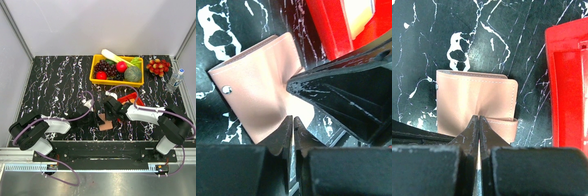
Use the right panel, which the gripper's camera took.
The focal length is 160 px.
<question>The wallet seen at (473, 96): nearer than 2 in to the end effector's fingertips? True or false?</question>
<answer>True.</answer>
